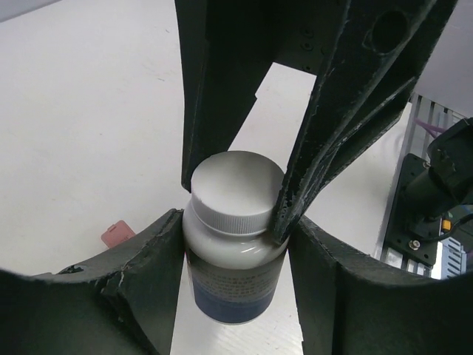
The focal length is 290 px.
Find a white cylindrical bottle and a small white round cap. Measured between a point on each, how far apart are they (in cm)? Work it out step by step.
White cylindrical bottle: at (233, 258), depth ≈ 11.6 cm
Small white round cap: at (235, 184), depth ≈ 11.7 cm
Gap in the image plane ≈ 3.0 cm
Depth gap = 11.7 - 11.6 = 0.1 cm
Total distance = sqrt(gap in the image plane^2 + depth gap^2) = sqrt(3.0^2 + 0.1^2) = 3.0 cm
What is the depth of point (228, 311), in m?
0.14
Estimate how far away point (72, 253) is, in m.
0.31
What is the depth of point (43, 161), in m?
0.36
